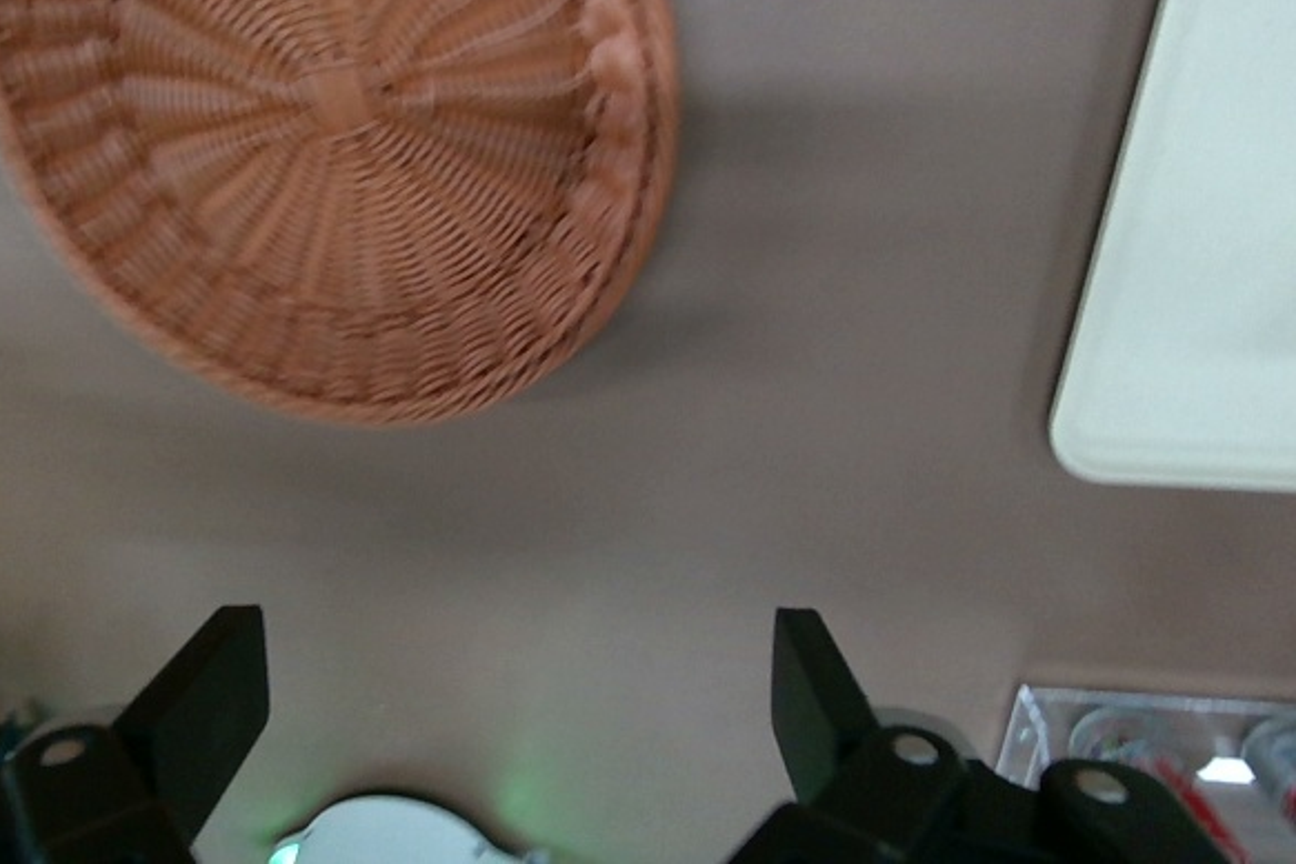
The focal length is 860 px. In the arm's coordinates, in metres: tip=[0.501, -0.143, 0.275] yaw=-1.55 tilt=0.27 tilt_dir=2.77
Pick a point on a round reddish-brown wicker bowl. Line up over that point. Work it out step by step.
Round reddish-brown wicker bowl: pixel (318, 98)
Spot straight below the gripper: (612, 258)
Gap right in the picture ≈ -0.136 m
Gap up in the picture ≈ 0.059 m
Picture right, in the arm's axes = (cos(yaw), sin(yaw)) = (cos(-1.55), sin(-1.55)) = (0.021, -1.000)
Picture up, in the arm's axes = (-sin(yaw), cos(yaw)) = (1.000, 0.021)
Move = gap right × picture right + gap up × picture up = -0.136 × (0.021, -1.000) + 0.059 × (1.000, 0.021) = (0.056, 0.137) m
Target = tip + move = (0.501, -0.143) + (0.056, 0.137) = (0.557, -0.006) m
Distance to move = √(0.056² + 0.137²) = 0.148 m
Lined up to begin with (within 0.02 m)? 0.148 ≥ 0.02, so no
